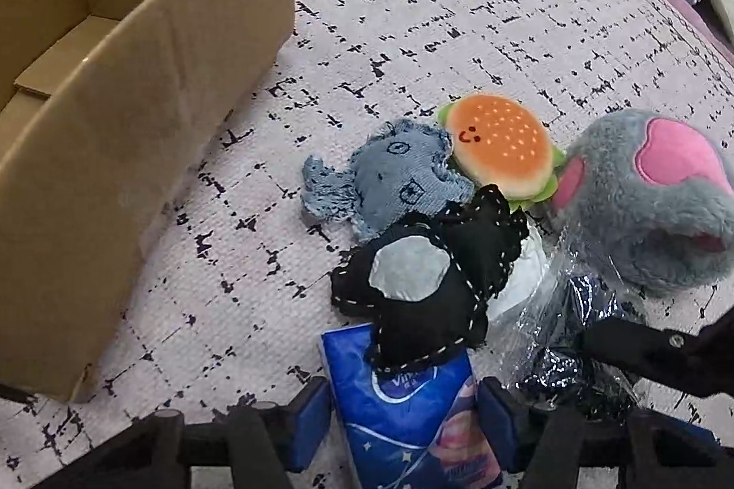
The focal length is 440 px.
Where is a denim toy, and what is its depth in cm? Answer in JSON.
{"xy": [387, 176], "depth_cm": 17.3}
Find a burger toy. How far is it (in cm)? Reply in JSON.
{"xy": [497, 146], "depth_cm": 17.8}
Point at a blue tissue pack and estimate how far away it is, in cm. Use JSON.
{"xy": [417, 420], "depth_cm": 13.1}
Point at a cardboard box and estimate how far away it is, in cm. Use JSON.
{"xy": [53, 170], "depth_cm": 7.9}
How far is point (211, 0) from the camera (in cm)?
11.2
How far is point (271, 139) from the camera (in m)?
0.189
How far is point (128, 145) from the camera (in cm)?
10.8
